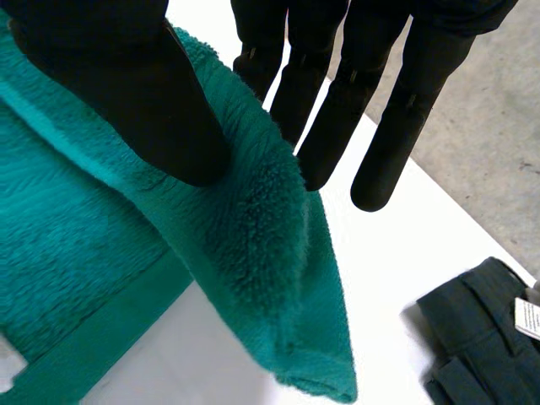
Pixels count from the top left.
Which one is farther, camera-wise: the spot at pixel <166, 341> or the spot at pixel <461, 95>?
the spot at pixel <461, 95>
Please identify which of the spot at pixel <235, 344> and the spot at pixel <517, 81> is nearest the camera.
the spot at pixel <235, 344>
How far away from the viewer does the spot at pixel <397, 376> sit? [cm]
about 20.1 cm
